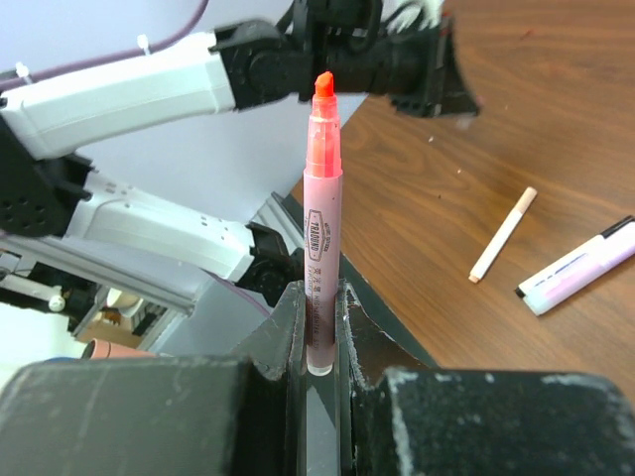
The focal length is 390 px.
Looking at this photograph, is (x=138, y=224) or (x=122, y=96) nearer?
(x=122, y=96)

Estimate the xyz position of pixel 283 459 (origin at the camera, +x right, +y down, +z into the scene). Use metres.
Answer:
(-0.007, 0.034, 0.060)

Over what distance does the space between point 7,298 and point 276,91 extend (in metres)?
1.53

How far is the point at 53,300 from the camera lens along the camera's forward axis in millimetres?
1327

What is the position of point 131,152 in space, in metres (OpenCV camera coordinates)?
(-0.328, -0.156, 0.656)

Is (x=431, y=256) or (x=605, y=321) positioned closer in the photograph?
(x=605, y=321)

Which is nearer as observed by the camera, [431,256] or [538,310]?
[538,310]

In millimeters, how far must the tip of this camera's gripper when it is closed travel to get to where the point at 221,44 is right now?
268

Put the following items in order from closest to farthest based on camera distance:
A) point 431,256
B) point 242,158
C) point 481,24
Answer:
point 431,256 < point 481,24 < point 242,158

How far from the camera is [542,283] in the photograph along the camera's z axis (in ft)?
1.22

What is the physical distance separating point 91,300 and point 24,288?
0.665ft

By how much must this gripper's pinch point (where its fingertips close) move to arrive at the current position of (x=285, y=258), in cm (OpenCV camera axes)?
(-5.1, 0.1, 36.6)

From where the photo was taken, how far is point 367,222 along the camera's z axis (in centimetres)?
59.5

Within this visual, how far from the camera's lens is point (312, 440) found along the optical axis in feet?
1.58

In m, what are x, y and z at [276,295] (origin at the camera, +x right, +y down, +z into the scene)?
(-0.064, 0.067, 0.513)

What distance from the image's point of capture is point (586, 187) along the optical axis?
395 mm

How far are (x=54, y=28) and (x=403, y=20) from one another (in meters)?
0.48

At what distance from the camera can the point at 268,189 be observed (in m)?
0.80

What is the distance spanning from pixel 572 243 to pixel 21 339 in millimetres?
3140

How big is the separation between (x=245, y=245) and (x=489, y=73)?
42.1 centimetres

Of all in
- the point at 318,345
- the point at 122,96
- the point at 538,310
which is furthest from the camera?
the point at 538,310

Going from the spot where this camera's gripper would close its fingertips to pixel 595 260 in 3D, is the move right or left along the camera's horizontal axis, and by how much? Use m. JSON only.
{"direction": "right", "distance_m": 0.246}

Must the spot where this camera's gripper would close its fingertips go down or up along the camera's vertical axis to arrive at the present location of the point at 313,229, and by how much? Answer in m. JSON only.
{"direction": "up", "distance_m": 0.022}

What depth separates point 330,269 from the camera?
0.12 meters

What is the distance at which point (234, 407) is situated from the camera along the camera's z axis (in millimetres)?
34

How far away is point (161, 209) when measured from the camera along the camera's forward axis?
42.8 cm

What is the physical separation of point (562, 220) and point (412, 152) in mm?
253
